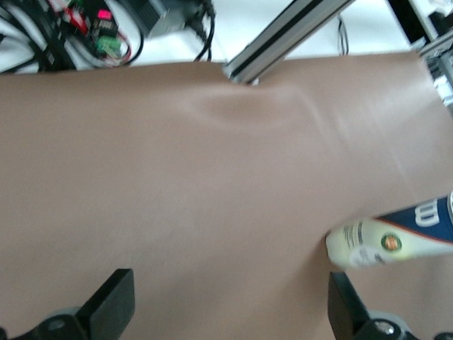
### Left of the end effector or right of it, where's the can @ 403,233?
Confirmed: right.

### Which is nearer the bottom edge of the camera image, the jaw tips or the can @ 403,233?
The jaw tips are closer to the bottom edge than the can @ 403,233.

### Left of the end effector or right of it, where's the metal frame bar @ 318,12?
Confirmed: right.

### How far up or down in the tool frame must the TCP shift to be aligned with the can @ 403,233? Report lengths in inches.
The gripper's vertical error to the can @ 403,233, expressed in its own frame, is 2.3 inches down.

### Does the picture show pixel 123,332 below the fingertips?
Yes.

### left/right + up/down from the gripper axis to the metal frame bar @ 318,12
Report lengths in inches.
Shift 3.7 inches to the right and 9.2 inches up.

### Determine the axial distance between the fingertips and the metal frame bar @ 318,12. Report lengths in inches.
Still 11.0 inches.

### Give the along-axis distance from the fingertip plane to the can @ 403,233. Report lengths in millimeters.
289 millimeters along the approach axis.

